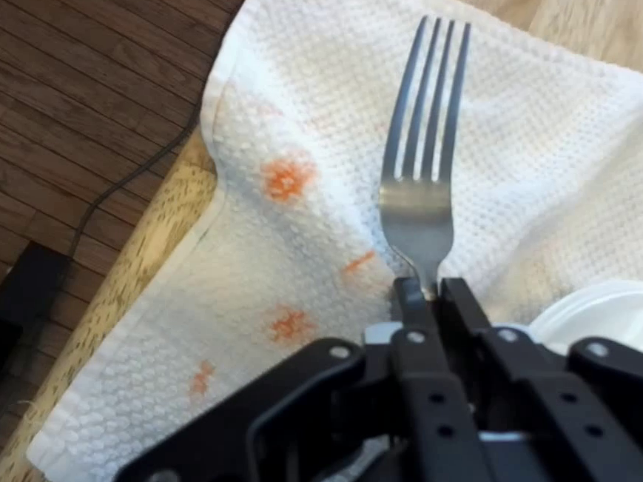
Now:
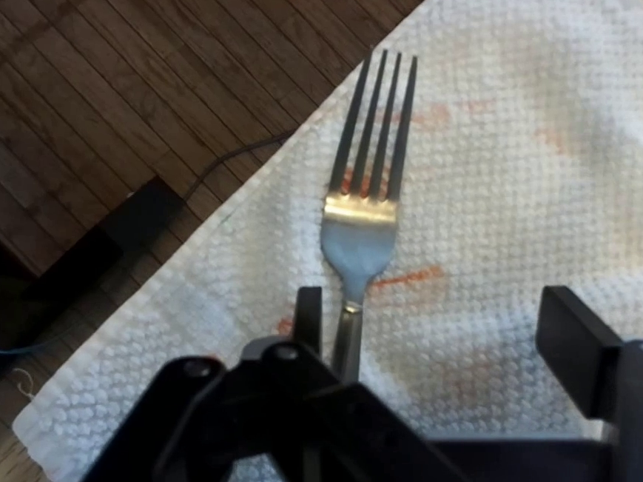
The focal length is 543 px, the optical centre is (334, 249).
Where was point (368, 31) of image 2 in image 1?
[200, 36]
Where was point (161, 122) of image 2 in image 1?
[18, 186]
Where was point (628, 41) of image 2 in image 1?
[422, 19]
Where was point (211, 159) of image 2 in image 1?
[83, 207]
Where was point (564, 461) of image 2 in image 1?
on the gripper
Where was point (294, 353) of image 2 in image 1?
on the gripper
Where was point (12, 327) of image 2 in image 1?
out of view
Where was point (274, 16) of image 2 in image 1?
[102, 47]
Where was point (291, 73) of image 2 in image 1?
[138, 99]
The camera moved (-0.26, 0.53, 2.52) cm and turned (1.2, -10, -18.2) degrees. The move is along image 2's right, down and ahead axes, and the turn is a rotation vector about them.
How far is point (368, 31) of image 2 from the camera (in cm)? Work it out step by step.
Match in image 1: (200, 36)
Lens distortion: small
Corrected for the turn = (200, 36) rotated by (-1.2, 10, 18.2) degrees = (365, 37)
Parallax in y = 37 - 31 = 6 px, too small to triangulate
Depth: about 122.8 cm
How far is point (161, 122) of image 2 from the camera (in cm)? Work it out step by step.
Match in image 1: (18, 186)
Lens distortion: small
Corrected for the turn = (18, 186) rotated by (-1.2, 10, 18.2) degrees = (164, 128)
Parallax in y = 128 - 122 = 6 px, too small to triangulate
Depth: about 114.5 cm
